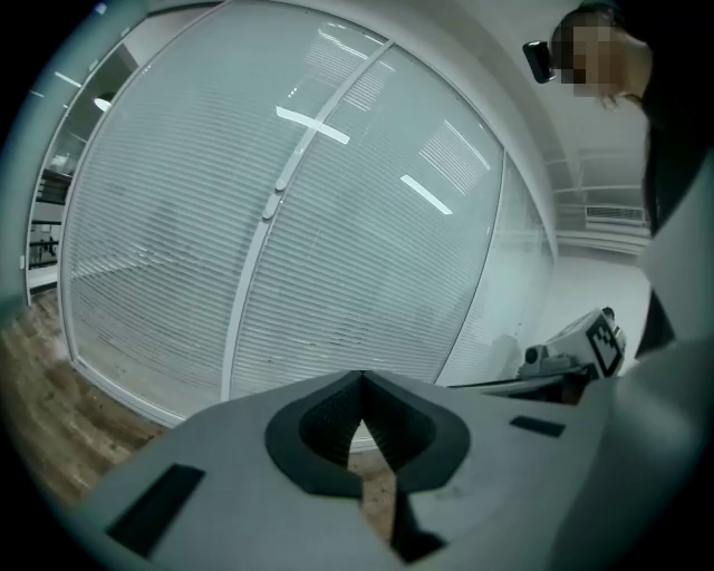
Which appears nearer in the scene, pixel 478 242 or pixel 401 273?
pixel 401 273

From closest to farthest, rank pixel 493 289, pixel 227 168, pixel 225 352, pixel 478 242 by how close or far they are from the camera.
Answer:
pixel 227 168 < pixel 225 352 < pixel 478 242 < pixel 493 289

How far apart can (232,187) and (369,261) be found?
0.57 metres

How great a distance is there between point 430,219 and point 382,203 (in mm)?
258

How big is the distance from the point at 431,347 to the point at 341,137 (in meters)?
1.10

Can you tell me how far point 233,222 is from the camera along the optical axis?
468mm

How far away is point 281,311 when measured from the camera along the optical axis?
581 millimetres

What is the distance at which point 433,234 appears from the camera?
747 millimetres

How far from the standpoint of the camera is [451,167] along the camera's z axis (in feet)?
2.36

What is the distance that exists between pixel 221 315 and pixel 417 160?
1.04 meters

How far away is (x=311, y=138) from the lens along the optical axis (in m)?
0.46

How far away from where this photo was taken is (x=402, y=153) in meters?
0.62

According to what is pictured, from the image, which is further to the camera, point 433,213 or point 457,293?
point 457,293

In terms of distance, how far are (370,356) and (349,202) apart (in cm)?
66.8

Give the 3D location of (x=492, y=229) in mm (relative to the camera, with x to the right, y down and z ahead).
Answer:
(890, -379, 908)

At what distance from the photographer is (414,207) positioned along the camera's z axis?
687mm

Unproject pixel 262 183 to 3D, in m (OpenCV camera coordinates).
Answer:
(-0.323, -0.350, 0.475)

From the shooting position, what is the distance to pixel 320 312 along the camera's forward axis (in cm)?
63.3

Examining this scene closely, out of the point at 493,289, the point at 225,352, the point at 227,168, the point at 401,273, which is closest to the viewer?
the point at 227,168

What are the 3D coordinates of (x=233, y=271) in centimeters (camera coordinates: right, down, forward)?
(-42.3, -5.0, 49.7)

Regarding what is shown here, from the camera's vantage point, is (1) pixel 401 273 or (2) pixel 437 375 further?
(2) pixel 437 375

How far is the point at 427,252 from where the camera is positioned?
2.473 feet

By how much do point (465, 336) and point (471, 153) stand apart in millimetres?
1170
